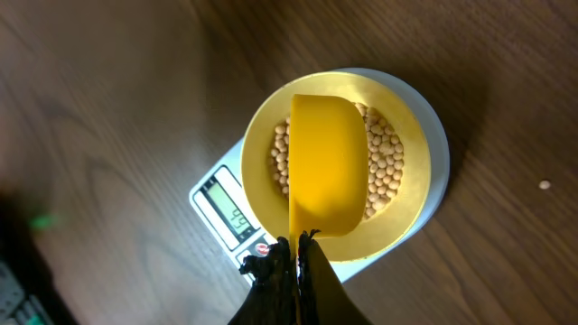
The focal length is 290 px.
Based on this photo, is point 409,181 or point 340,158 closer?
point 340,158

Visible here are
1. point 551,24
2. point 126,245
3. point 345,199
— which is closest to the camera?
point 345,199

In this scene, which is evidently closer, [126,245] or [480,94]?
[480,94]

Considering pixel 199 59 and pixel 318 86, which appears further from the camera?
pixel 199 59

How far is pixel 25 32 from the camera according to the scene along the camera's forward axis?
1.210 ft

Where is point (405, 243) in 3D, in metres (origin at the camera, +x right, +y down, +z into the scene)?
(0.101, 0.070, 0.249)

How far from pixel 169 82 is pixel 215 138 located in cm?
8.1

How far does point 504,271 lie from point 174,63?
1.162 ft

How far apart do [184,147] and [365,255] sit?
21.5 centimetres

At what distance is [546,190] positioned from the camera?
0.218 m

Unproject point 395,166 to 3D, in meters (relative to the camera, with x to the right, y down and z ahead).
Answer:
(0.076, 0.004, 0.206)

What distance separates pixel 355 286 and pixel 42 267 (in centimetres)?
40.5

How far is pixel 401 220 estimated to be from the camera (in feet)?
0.587

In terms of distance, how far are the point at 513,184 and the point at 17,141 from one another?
557 mm

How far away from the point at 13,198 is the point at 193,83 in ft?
1.045

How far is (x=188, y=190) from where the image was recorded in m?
0.310

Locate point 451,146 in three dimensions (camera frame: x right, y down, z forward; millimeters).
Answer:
(133, -11, 235)

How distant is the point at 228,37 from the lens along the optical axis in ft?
0.941

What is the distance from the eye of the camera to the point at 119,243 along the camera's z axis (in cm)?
34.3

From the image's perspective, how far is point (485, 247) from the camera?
23.2cm

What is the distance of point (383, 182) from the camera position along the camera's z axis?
0.209 metres

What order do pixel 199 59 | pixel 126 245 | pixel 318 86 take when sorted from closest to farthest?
pixel 318 86, pixel 199 59, pixel 126 245

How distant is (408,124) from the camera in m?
0.174
